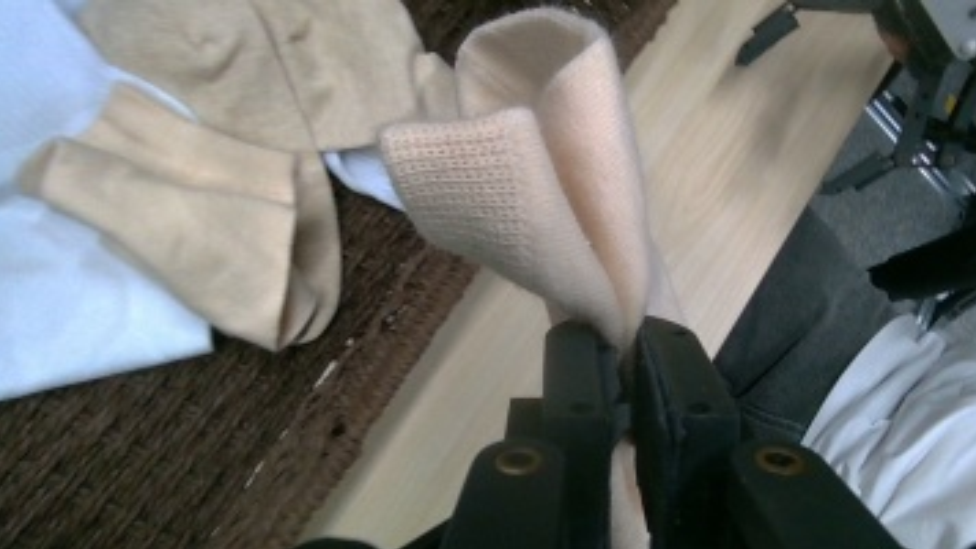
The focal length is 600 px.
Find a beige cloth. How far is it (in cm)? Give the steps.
Pixel: (209, 204)
Edges: (155, 273), (247, 144)
Apparent size = sqrt((247 - 155)^2 + (273 - 144)^2) = 158 px
Physical size: about 6.6 cm
Distance = focal length * physical size / apparent size = 600 * 6.6 / 158 = 25.1 cm
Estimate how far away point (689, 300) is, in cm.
37.4
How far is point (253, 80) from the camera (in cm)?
25.6
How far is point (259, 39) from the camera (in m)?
0.252
